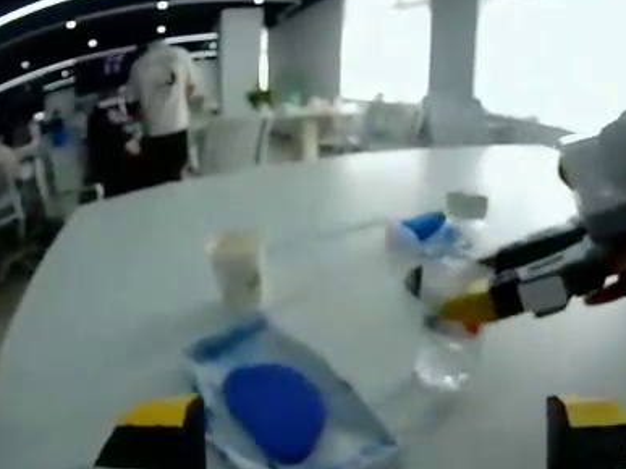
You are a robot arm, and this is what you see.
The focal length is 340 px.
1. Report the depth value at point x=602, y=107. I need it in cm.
Point x=602, y=107 is at a depth of 153.8 centimetres.
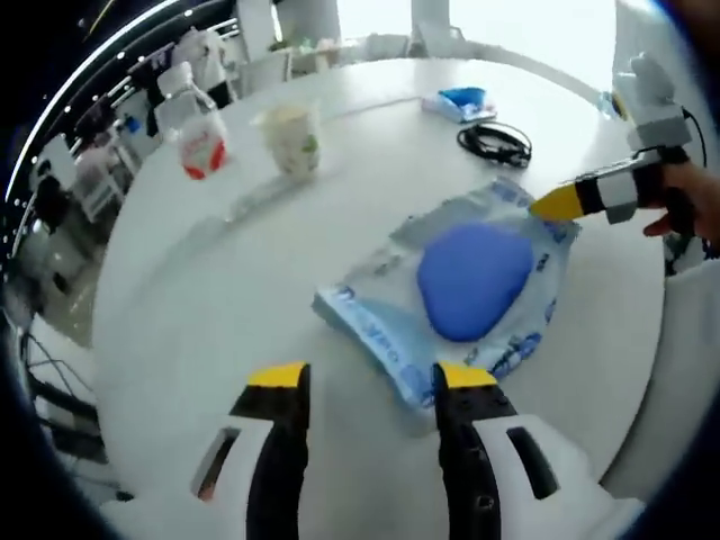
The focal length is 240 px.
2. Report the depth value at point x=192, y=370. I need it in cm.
Point x=192, y=370 is at a depth of 13.4 centimetres.
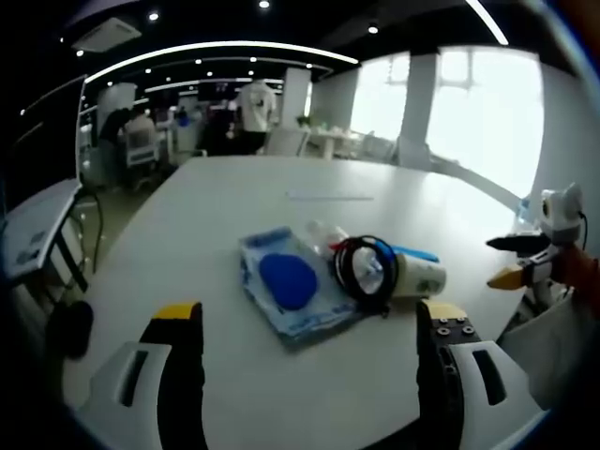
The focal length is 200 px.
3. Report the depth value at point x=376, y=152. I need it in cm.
Point x=376, y=152 is at a depth of 257.1 centimetres.
